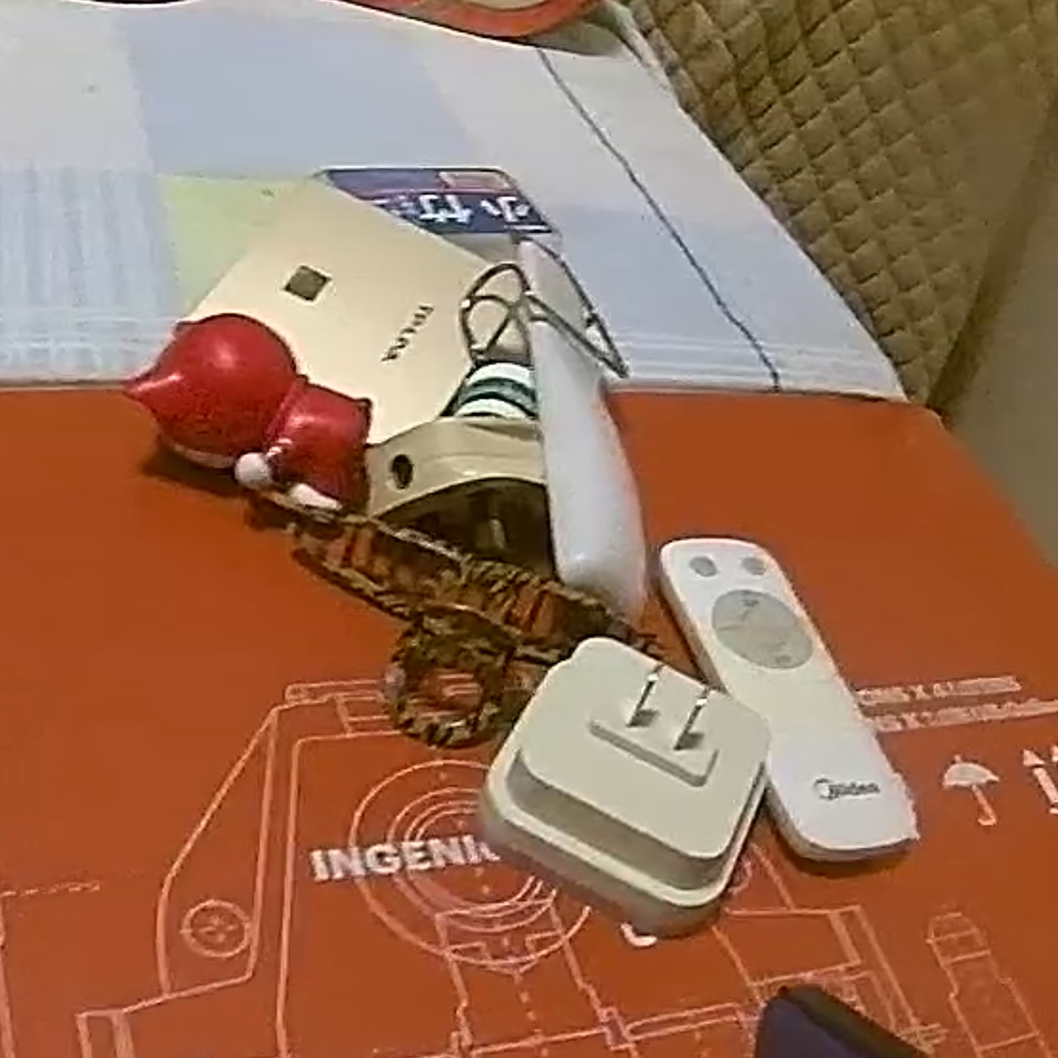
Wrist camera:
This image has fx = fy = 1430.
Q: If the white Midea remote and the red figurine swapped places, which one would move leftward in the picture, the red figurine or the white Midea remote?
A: the white Midea remote
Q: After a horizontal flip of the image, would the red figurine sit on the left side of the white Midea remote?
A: no
